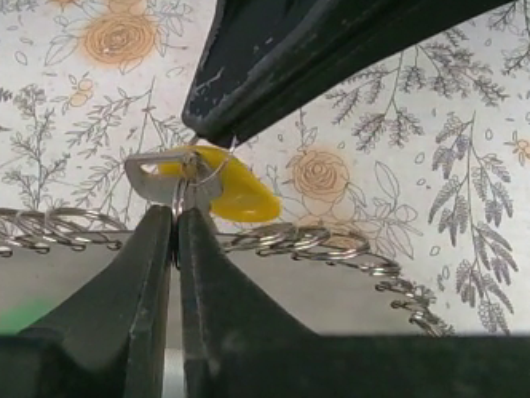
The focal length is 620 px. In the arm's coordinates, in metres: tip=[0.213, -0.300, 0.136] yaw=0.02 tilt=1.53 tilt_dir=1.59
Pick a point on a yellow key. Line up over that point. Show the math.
Yellow key: pixel (245, 203)
Going straight down, the gripper lands at: (206, 375)
Offset right in the picture ≈ 0.017 m
Offset up in the picture ≈ 0.006 m
Picture right, in the arm's axes = (cos(yaw), sin(yaw)) = (cos(0.02), sin(0.02)) = (1.000, 0.020)
Picture up, in the arm's axes = (-sin(yaw), cos(yaw)) = (-0.020, 1.000)
Move = offset right · picture right + offset up · picture up = 0.017 · (1.000, 0.020) + 0.006 · (-0.020, 1.000) = (0.017, 0.006) m
Target = tip + move = (0.213, -0.300) + (0.017, 0.006) = (0.230, -0.294) m
Length of the move = √(0.017² + 0.006²) = 0.018 m
Already lined up (within 0.02 m)? 0.018 < 0.02, so yes
